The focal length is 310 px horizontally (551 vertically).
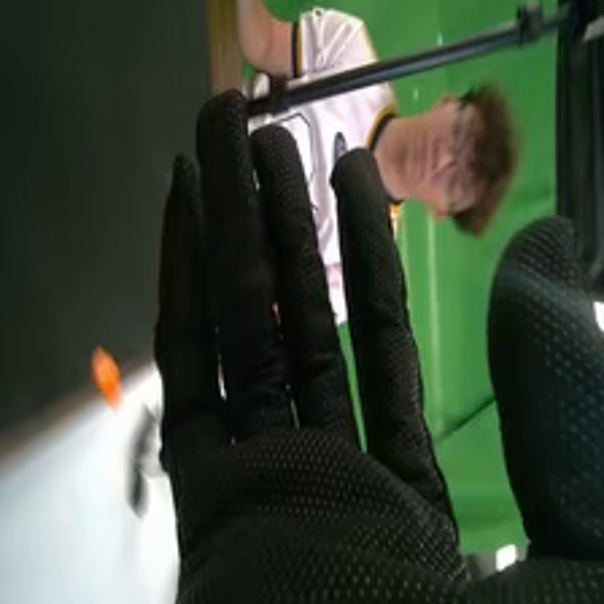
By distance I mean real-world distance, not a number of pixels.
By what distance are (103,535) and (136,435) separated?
0.141 ft

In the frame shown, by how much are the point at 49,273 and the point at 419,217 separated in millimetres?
1491

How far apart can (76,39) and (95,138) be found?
0.03m

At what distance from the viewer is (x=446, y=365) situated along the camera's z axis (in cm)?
147.4

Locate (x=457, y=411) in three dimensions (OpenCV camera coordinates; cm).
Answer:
(74.3, 30.6, 148.2)

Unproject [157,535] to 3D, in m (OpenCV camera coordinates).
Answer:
(-0.119, 0.107, 0.244)

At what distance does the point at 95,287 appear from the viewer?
0.19 meters

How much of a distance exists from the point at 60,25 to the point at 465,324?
5.197 ft

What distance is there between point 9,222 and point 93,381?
0.07m

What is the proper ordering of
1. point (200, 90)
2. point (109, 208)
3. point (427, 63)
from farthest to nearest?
point (427, 63) → point (200, 90) → point (109, 208)

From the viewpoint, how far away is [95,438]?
0.622ft

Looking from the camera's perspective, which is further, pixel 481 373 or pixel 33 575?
pixel 481 373

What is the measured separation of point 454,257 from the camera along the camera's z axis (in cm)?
145.9

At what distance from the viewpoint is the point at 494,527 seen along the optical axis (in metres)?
1.50

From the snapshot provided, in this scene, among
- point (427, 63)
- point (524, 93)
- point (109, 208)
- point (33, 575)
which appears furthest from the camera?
point (524, 93)

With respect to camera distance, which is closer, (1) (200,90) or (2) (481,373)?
(1) (200,90)

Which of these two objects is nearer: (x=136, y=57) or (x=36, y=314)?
(x=36, y=314)

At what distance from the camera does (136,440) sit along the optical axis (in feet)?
0.74

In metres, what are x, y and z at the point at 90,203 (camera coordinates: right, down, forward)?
(-0.137, -0.035, 0.193)

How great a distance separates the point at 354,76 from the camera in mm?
513

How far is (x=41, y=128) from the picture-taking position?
0.536 ft

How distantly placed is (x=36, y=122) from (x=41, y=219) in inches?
1.14

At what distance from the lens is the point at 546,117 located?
144.1 cm
